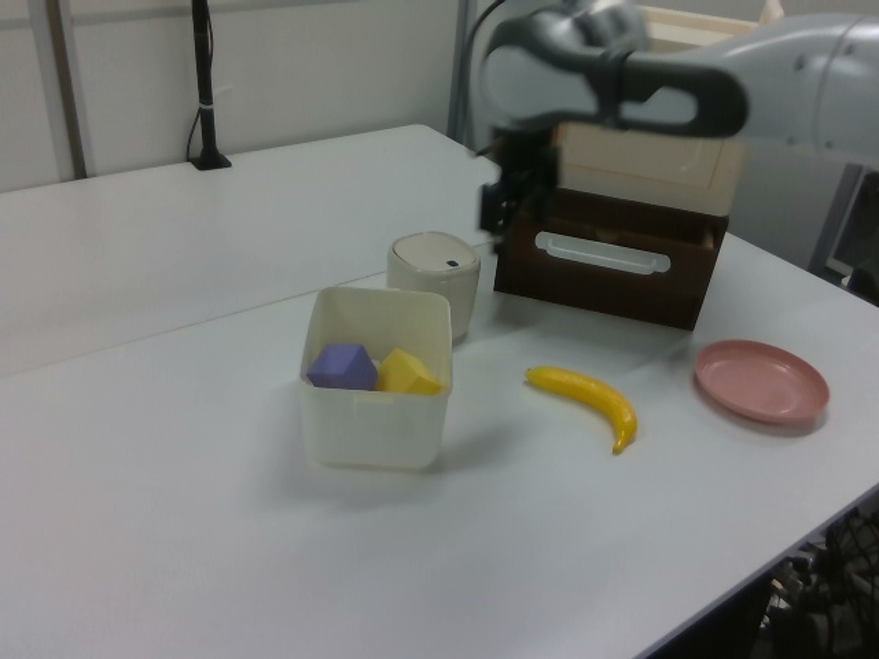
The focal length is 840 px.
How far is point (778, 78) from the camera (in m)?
0.64
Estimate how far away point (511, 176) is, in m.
0.96
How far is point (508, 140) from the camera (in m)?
0.94
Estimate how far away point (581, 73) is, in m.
0.71
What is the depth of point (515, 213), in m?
0.99
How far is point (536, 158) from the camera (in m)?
0.94
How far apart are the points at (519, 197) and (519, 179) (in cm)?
2.1
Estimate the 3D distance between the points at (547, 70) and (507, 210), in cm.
26.7
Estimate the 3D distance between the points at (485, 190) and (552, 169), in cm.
13.1
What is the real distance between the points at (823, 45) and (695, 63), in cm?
9.2
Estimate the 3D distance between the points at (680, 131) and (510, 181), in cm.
29.8
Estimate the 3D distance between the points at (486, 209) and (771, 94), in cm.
37.8
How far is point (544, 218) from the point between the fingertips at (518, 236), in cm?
4.6
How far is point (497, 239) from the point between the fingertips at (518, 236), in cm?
6.4
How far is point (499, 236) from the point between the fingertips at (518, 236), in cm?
6.5
